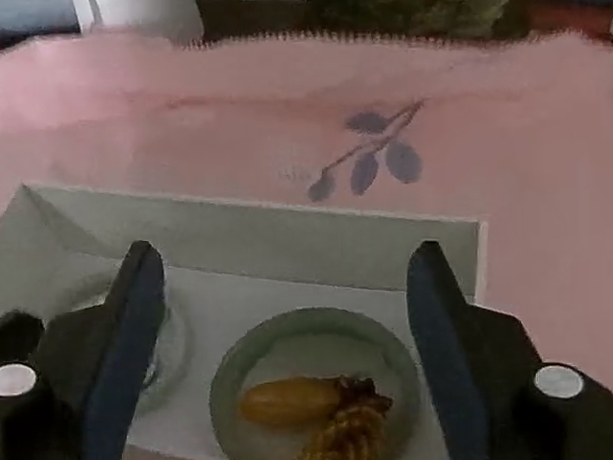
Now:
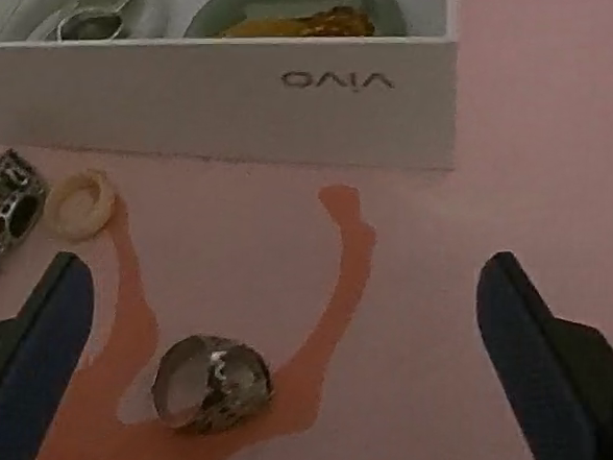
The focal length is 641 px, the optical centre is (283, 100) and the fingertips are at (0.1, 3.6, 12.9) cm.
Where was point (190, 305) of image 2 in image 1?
out of view
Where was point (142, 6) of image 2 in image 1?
[172, 331]
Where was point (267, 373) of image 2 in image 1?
out of view
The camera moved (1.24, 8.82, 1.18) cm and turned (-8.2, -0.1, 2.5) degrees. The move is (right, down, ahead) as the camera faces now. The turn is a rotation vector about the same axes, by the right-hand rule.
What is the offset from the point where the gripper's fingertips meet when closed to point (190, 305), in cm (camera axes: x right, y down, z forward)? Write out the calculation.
In image 1: out of view, so can't triangulate
Estimated depth ≈ 15.5 cm
Right of the camera ≈ -2.4 cm
Down from the camera ≈ 5.2 cm
From the fingertips = (right, down, depth) − fingertips = (-2.4, 5.2, 15.5) − (0.1, 3.6, 12.9) = (-2.5, 1.6, 2.6) cm
Between the fingers? no
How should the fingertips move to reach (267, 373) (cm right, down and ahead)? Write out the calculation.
In image 1: out of view, so can't triangulate
Estimated depth ≈ 13.6 cm
Right of the camera ≈ -0.4 cm
Down from the camera ≈ 6.2 cm
From the fingertips = (right, down, depth) − fingertips = (-0.4, 6.2, 13.6) − (0.1, 3.6, 12.9) = (-0.5, 2.6, 0.7) cm
Between the fingers? no
